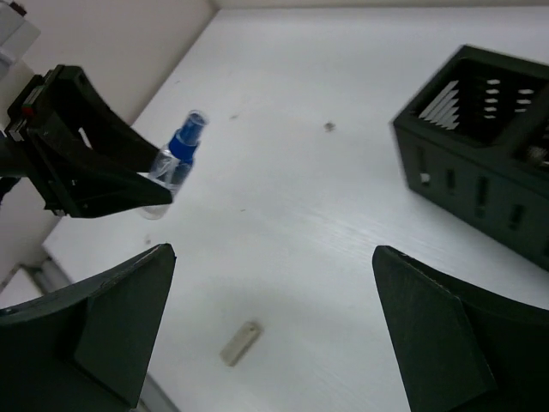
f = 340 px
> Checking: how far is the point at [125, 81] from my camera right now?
about 76.1 cm
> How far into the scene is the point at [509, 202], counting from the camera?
about 27.4 cm
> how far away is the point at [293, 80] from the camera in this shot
about 60.5 cm
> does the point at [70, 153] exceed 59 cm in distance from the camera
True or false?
false
